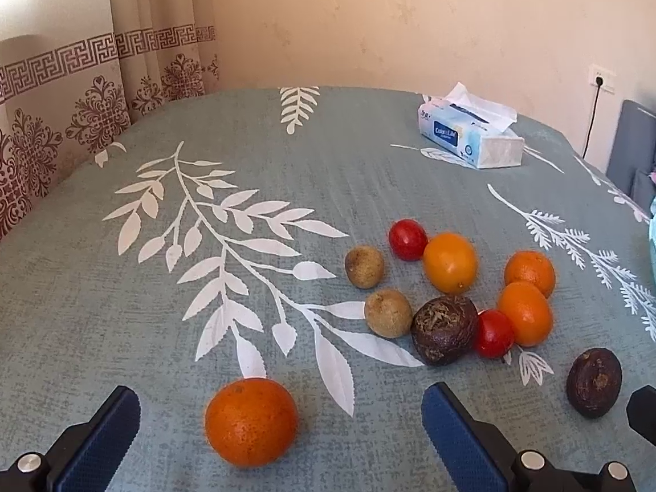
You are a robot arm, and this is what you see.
- Suppose the robot wants the tissue box at x=449, y=125 dead centre in its view. Should it rotate the camera right or left?
[1] left [2] right
- [2] right
- Passing an item from the spot of the orange at x=250, y=419 to the spot of the dark round fruit at x=443, y=329, which image direction does it move: left or right?
[1] left [2] right
- [2] right
- Pushing a blind up over this picture from the bottom, which disappears first: the dark round fruit at x=443, y=329 or the orange at x=250, y=419?
[1] the orange [2] the dark round fruit
- [1] the orange
- On the horizontal interval spanning the centers of the dark round fruit at x=443, y=329 and the orange at x=250, y=419, which end, left or right, is the dark round fruit at x=443, y=329 at?
[1] left [2] right
- [2] right
- In a y-up frame laid over the photo, is the y component of the offset vector from the dark round fruit at x=443, y=329 toward the orange at x=250, y=419 positive or negative?
[1] positive [2] negative
- [2] negative
